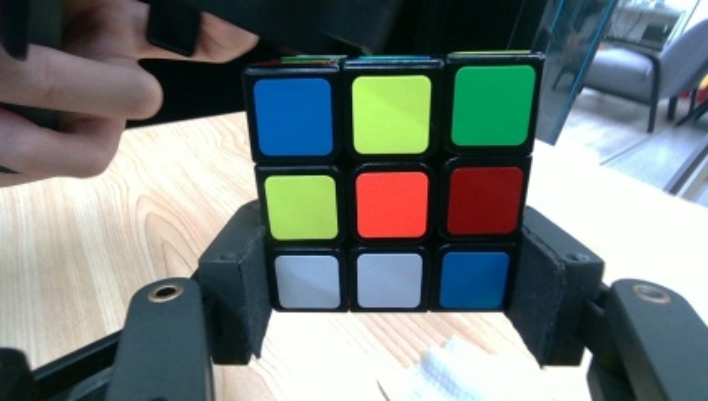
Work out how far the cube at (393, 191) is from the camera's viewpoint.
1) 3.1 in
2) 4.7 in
1)
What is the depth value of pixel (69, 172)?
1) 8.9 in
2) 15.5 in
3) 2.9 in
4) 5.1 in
4)
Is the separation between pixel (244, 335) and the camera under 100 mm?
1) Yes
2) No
1)
